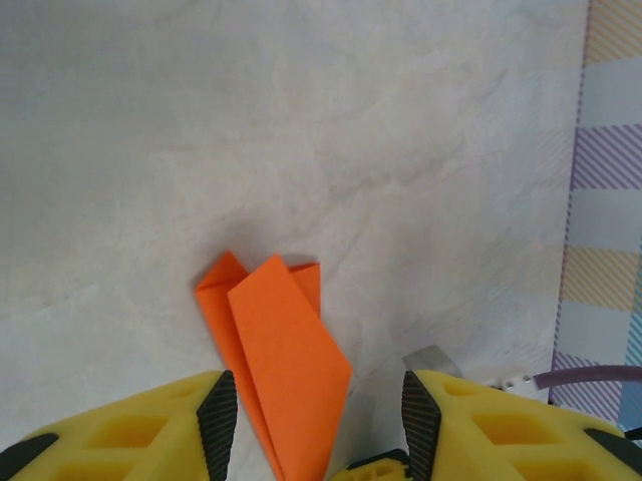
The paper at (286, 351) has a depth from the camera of 185 millimetres.
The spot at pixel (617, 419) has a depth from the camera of 578 millimetres.
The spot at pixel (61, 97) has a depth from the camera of 123 millimetres.
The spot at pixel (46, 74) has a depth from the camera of 119 millimetres.
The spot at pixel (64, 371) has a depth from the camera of 133 millimetres.
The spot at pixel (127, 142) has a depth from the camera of 138 millimetres.
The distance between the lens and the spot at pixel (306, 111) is 193 millimetres.
